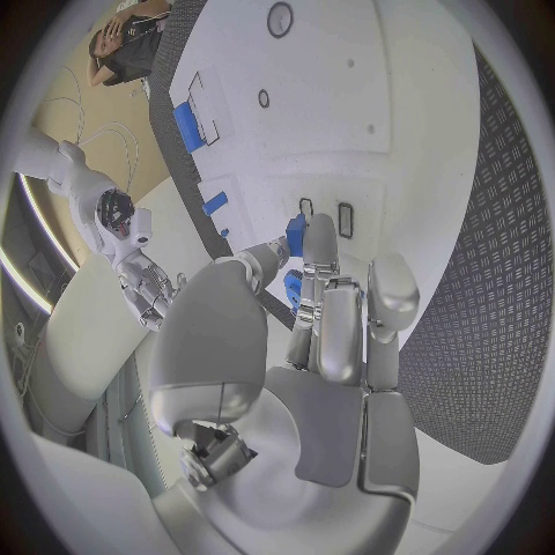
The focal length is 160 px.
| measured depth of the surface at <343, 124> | 7cm. |
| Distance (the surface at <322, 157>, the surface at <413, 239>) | 8cm. |
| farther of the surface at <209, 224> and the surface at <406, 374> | The surface at <209, 224>. |
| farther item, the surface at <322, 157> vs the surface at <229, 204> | The surface at <229, 204>. |
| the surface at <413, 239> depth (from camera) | 8cm. |
